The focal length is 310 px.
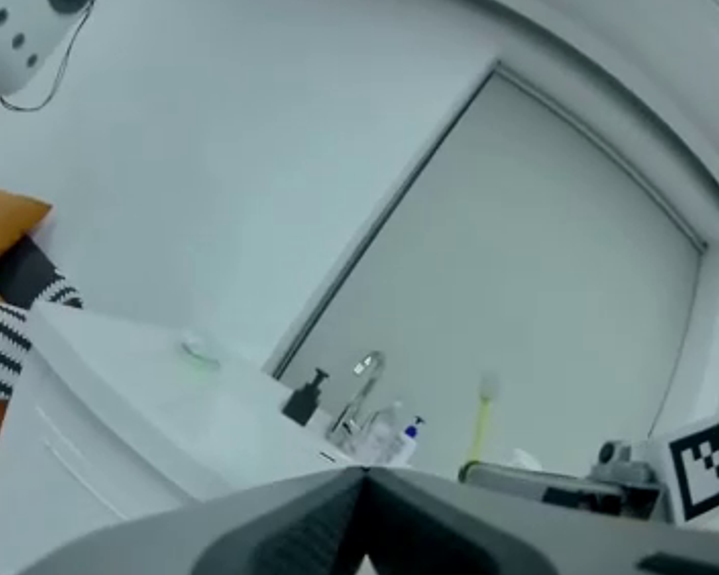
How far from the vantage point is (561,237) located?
1149 millimetres

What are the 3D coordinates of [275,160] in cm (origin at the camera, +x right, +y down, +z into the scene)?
(-26.7, -41.2, 94.9)

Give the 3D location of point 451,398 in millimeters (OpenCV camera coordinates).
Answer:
(314, 378, 983)

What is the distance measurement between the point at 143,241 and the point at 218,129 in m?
0.455

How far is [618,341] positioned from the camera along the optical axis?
42.37 inches

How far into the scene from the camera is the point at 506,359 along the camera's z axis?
1.024 m

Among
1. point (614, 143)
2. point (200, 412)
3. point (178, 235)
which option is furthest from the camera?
point (614, 143)

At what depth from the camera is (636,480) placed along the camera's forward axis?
0.438 feet

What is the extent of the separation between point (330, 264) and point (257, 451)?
0.550 m

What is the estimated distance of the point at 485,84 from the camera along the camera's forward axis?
4.318 ft

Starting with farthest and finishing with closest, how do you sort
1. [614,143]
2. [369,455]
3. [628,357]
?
[614,143], [628,357], [369,455]

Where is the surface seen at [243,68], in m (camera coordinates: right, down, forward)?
(-0.450, -0.860, 1.045)

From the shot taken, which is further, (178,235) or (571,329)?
(571,329)

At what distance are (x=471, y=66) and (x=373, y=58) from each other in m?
0.411

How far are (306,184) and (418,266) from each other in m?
0.467

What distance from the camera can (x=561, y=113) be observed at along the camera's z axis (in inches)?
51.05

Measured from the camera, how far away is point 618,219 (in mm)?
1205

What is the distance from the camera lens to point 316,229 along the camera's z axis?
90.1 centimetres

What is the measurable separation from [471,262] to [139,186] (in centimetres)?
119.4

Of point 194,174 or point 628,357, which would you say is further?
point 628,357

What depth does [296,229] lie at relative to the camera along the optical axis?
89.8 cm

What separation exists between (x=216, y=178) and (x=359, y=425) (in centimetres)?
85.5

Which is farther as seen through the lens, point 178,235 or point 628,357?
point 628,357
